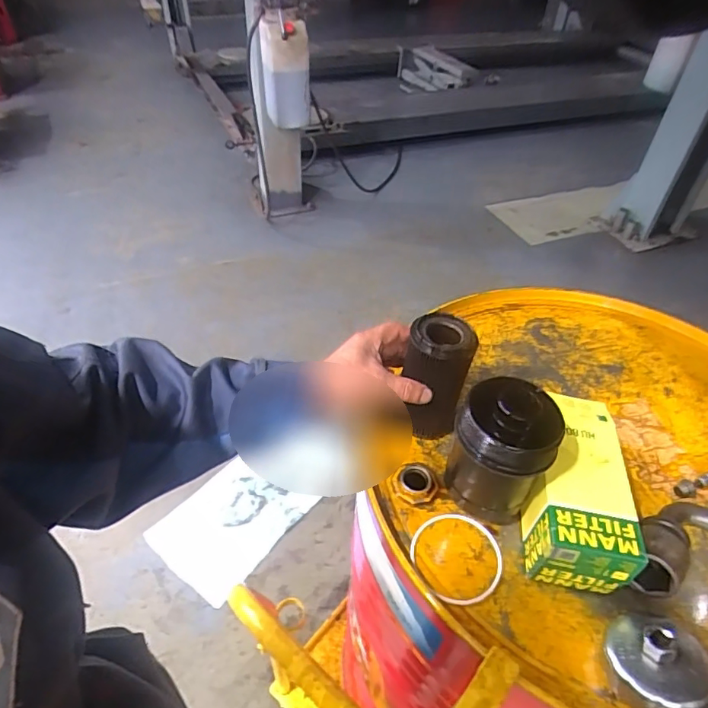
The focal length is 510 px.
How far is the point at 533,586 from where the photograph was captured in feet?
1.57

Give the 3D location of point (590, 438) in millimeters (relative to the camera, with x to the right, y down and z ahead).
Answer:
(233, 84, 506)

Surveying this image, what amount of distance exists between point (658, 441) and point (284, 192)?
7.678 ft

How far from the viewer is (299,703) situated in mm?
1052

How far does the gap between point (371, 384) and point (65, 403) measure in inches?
11.22

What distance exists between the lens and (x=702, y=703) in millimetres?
376

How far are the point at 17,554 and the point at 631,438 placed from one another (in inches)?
24.08

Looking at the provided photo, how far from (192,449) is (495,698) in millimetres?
308

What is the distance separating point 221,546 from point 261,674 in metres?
0.35

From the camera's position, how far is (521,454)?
425mm

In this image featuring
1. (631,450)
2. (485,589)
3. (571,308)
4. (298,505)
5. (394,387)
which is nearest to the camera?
(485,589)

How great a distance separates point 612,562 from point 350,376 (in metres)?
0.29

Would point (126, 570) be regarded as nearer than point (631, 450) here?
No

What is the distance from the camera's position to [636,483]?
572mm

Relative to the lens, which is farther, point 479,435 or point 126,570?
point 126,570

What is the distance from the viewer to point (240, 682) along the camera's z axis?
3.890ft

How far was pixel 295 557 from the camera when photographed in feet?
4.64

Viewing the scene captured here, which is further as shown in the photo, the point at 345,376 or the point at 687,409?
the point at 687,409

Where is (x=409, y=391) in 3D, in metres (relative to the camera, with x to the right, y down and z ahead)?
(0.057, 0.039, 0.527)

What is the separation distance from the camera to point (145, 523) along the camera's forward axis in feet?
4.71

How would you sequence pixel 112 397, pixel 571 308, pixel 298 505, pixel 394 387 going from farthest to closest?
pixel 298 505 → pixel 571 308 → pixel 394 387 → pixel 112 397

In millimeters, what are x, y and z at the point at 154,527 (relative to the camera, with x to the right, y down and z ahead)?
(-557, 483, 1430)

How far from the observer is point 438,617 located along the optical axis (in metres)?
0.45
